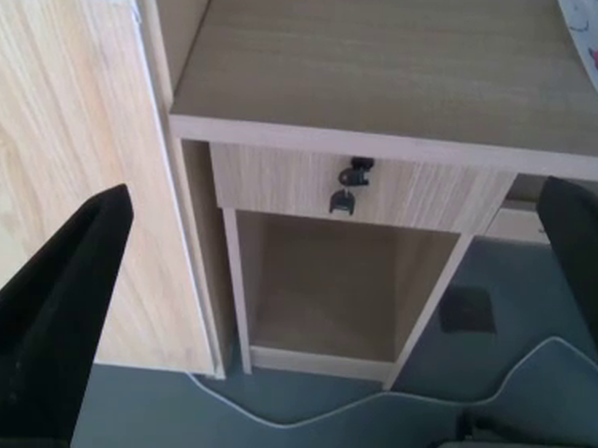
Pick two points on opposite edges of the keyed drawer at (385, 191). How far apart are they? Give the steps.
Actual size ≈ 28.7 cm
Edges: (216, 175), (500, 203)
Size in pixels = √((500 − 216)² + (203 − 175)²) = 285 px
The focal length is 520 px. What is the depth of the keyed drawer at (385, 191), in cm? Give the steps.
Depth = focal length × actual size ÷ size in pixels = 520 × 28.7 ÷ 285 = 52.4 cm
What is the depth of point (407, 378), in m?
1.068
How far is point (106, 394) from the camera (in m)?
1.060
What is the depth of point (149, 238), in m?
0.620
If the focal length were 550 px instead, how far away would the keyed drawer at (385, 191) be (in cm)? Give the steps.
Depth = focal length × actual size ÷ size in pixels = 550 × 28.7 ÷ 285 = 55.4 cm
